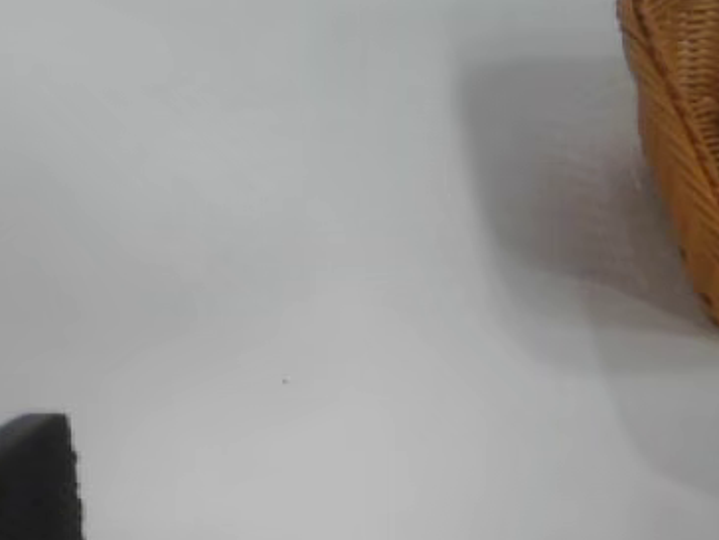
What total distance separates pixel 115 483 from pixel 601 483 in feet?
0.614

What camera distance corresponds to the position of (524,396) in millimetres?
423

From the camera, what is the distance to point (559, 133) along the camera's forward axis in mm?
523

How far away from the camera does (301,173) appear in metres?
0.499

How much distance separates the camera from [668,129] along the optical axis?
0.425 metres

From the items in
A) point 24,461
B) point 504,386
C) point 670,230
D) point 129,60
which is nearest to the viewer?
point 24,461

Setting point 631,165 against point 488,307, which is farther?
point 631,165

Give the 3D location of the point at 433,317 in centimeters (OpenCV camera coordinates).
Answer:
(3.3, 2.1, 44.6)

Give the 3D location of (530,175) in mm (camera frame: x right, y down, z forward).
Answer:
(85, -47, 504)

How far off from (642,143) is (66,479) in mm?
411

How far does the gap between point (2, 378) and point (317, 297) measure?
0.131 metres

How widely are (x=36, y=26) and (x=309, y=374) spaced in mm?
267

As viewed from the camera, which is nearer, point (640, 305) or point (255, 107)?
point (640, 305)

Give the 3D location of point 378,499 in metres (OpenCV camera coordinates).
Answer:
(0.007, 0.088, 0.392)

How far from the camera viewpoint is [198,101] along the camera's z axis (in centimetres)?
52.8

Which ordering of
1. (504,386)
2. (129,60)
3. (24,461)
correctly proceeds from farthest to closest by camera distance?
(129,60) > (504,386) > (24,461)

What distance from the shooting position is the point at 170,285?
1.485 feet

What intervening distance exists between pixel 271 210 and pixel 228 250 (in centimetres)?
3.1

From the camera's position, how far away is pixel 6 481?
10.3 cm

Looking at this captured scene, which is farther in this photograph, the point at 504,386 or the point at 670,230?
the point at 670,230

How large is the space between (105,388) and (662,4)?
0.303 metres

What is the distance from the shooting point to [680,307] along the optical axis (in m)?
0.454

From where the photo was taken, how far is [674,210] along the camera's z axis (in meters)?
0.449
